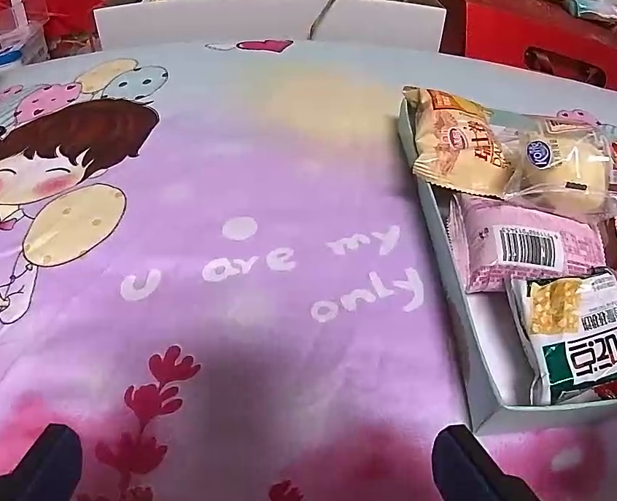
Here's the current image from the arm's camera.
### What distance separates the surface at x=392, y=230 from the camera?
~25.5cm

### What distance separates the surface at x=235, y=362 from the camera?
~19.4cm

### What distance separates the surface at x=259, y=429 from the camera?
~17.3cm

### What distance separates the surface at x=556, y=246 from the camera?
~20.7cm

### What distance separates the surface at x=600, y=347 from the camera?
~16.9cm

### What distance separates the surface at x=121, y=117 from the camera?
~32.5cm

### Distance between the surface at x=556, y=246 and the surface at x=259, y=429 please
~17.1cm

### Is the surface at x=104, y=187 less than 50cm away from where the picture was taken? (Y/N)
Y

